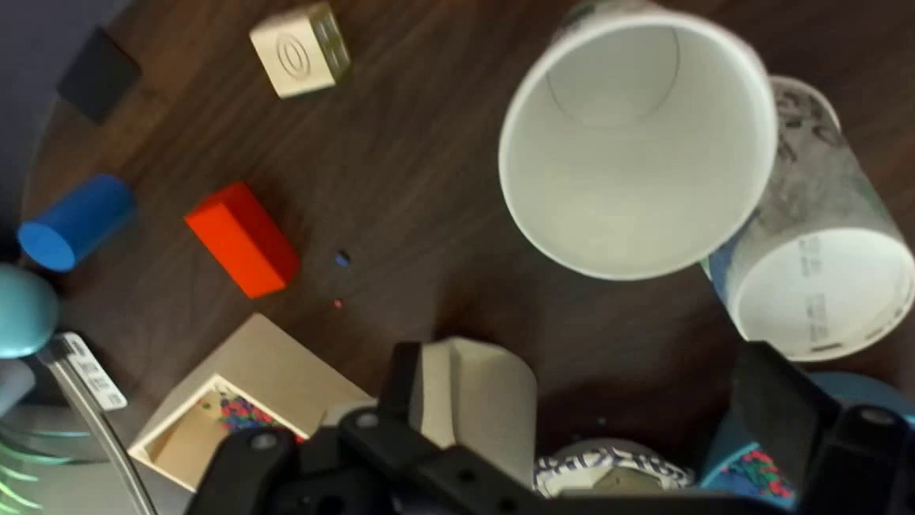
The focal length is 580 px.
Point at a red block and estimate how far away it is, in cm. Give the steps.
Location: (231, 223)
Edges: (210, 196), (285, 287)
Size in pixels = √((285 − 210)² + (287 − 196)²) = 118 px
Actual size ≈ 6.5 cm
Distance from the camera = focal length × actual size / size in pixels = 580 × 6.5 / 118 = 31.9 cm
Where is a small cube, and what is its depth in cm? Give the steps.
Location: (297, 38)
Edges: (263, 65), (341, 36)
Size in pixels = √((341 − 263)² + (65 − 36)²) = 83 px
Actual size ≈ 3.9 cm
Distance from the camera = focal length × actual size / size in pixels = 580 × 3.9 / 83 = 27.3 cm
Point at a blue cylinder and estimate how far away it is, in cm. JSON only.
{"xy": [61, 236], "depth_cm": 30.8}
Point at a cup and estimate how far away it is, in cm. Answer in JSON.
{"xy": [636, 157], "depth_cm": 26.1}
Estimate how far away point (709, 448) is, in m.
0.409
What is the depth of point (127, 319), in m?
0.427
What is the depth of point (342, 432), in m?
0.112
